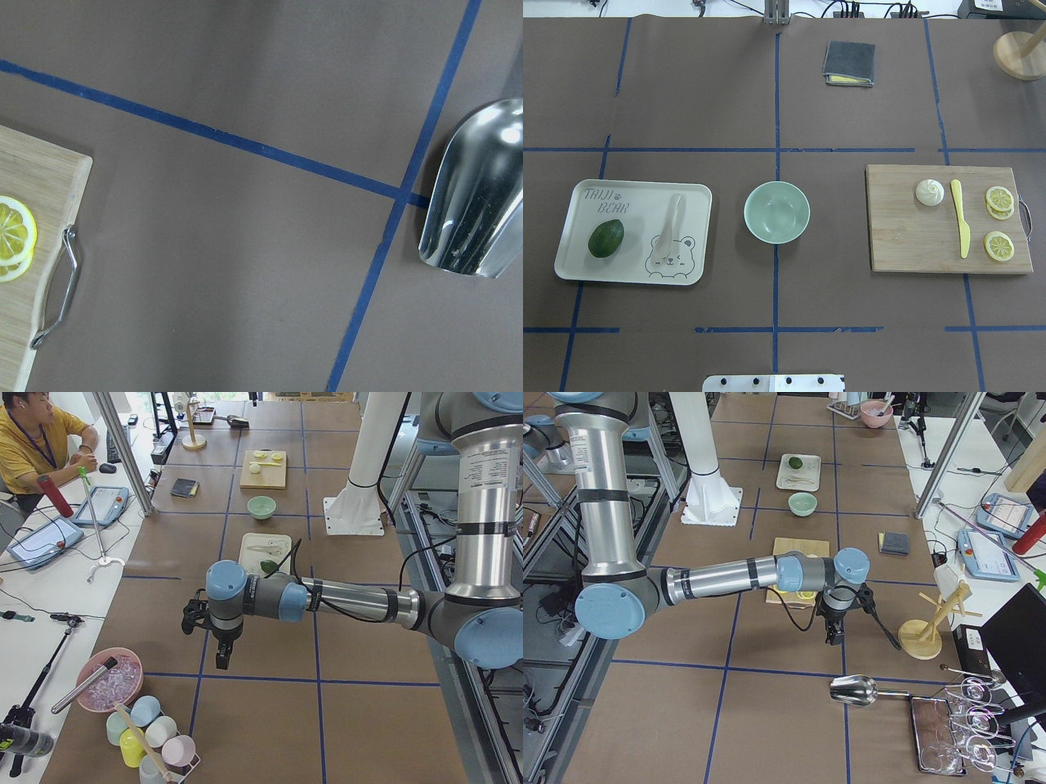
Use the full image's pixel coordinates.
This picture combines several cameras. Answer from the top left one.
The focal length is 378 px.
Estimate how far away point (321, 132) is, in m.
0.318
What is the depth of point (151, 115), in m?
0.322
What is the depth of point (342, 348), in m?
0.337
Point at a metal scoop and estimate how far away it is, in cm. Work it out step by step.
Pixel: (475, 192)
Edge pixels: (470, 113), (470, 274)
Size in the image = 274 - 113 = 161 px
Actual size ≈ 13.0 cm
Depth = focal length · actual size / size in the image = 378 · 13.0 / 161 = 30.5 cm
